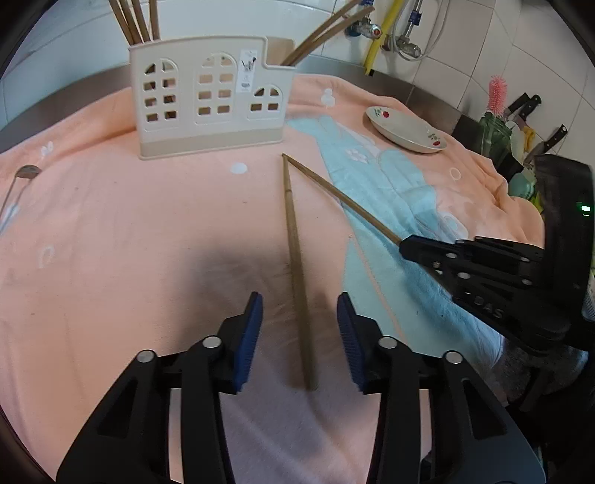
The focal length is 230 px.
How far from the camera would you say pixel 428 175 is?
32.3 cm

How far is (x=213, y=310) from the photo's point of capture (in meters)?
0.14

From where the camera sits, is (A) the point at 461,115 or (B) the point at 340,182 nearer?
(B) the point at 340,182

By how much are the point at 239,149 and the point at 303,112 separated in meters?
0.20

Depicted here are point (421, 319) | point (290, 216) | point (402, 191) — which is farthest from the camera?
point (402, 191)

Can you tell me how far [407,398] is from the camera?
0.05 m

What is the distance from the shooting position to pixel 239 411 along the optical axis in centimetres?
9.9

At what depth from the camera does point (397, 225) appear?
0.734ft

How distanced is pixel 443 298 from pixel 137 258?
261 mm

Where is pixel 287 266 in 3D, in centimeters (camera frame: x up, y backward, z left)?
(-1.8, -16.7, 0.9)

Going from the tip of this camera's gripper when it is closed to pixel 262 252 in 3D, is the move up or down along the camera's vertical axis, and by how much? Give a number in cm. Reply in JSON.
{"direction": "up", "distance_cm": 2.6}

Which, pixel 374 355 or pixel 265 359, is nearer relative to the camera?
pixel 374 355

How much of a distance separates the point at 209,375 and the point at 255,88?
261mm

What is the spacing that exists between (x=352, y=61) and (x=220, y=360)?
0.56 m

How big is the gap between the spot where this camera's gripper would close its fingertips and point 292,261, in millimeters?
44

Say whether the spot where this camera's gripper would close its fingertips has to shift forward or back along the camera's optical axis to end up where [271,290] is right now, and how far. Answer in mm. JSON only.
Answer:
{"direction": "forward", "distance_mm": 22}

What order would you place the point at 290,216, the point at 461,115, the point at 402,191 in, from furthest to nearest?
the point at 461,115, the point at 402,191, the point at 290,216

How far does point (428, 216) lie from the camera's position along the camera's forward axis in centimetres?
25.1

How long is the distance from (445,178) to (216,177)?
0.36m

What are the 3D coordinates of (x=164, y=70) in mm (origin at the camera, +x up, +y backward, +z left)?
(169, -150, 135)

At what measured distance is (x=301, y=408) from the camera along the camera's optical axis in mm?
106

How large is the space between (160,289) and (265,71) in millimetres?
235

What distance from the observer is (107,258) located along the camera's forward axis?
0.439 feet

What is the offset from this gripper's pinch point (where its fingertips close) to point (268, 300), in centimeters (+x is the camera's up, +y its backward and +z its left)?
(-0.5, -1.6, 2.0)

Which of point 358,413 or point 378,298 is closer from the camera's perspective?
point 358,413

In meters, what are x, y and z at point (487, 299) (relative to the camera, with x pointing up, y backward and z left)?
(-0.032, -0.091, -0.103)

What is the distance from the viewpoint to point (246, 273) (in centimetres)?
15.7
